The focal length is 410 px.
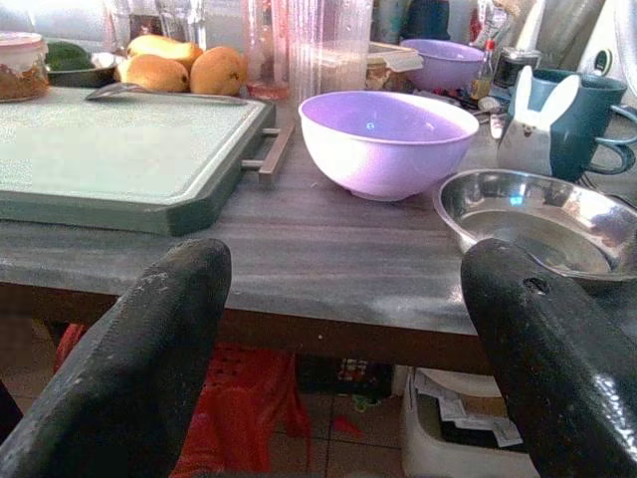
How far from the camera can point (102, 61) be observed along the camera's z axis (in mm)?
604

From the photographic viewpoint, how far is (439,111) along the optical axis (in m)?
0.356

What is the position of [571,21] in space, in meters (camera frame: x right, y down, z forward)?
(0.434, -0.376, 0.701)

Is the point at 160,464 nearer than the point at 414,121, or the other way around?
the point at 160,464

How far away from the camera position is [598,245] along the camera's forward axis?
272 mm

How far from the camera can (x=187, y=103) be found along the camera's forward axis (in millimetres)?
472

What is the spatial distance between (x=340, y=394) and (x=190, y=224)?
0.792 meters

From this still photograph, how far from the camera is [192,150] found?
0.345 m

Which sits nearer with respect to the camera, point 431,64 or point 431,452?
point 431,64

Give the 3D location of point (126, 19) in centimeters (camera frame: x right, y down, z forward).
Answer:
(-35.5, -39.0, 71.6)

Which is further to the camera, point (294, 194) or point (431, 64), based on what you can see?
point (431, 64)

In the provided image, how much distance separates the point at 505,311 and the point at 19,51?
543 millimetres

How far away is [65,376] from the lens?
5.5 centimetres

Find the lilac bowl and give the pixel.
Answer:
(386, 139)

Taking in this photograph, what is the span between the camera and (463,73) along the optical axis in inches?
24.00

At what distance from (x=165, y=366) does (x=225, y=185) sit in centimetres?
25.9

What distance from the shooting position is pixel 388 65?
0.532 metres

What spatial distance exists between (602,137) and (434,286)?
0.204 meters
